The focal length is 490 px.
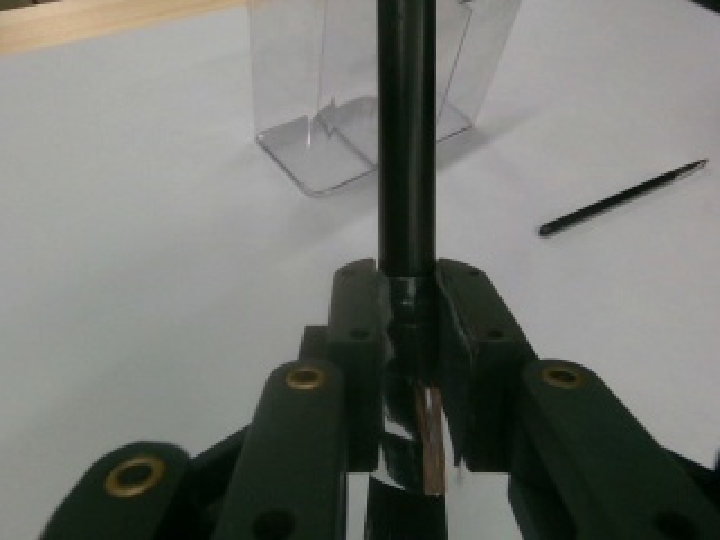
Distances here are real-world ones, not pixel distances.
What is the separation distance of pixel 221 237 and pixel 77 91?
0.137 metres

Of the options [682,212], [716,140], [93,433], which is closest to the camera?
[93,433]

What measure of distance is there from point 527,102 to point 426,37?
27.7 centimetres

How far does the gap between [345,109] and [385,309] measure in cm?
15.3

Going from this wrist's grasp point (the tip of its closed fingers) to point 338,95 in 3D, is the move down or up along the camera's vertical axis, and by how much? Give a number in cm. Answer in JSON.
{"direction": "up", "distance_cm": 8.2}

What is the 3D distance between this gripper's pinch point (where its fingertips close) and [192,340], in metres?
0.112

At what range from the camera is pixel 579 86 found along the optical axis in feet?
1.157

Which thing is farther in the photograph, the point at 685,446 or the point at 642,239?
the point at 642,239

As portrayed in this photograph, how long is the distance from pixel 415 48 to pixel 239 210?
0.170m

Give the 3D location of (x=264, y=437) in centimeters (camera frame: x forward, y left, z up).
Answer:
(5.7, 1.1, -2.0)

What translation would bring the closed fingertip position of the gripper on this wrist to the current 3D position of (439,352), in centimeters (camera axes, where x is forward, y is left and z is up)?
(-2.7, -0.4, -0.7)

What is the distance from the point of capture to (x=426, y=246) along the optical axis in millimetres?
85

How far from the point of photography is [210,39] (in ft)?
1.061

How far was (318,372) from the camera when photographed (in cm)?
6.9

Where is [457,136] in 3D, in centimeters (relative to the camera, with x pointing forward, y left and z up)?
(29.7, -5.9, 8.1)

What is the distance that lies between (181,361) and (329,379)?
5.40 inches

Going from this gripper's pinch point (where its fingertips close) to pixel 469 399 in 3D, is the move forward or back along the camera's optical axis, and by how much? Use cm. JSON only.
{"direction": "back", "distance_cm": 4.2}

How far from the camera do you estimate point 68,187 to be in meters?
0.231

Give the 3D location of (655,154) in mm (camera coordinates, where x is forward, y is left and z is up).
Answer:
(314, -192, 75)

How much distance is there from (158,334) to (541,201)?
20.7 centimetres

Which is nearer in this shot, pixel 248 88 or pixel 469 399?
pixel 469 399

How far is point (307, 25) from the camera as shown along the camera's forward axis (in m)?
0.184

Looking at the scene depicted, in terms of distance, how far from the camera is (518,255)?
244 mm

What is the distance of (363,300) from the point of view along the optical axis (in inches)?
3.15

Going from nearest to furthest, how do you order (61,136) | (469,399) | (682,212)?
(469,399)
(61,136)
(682,212)

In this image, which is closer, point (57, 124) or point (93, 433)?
point (93, 433)

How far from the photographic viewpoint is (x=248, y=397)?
182mm
